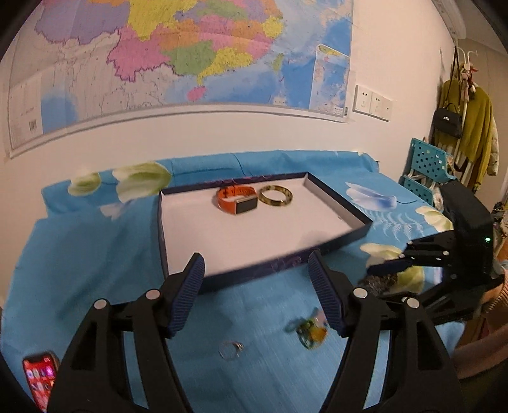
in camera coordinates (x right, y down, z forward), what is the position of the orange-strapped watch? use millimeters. -17, 0, 298
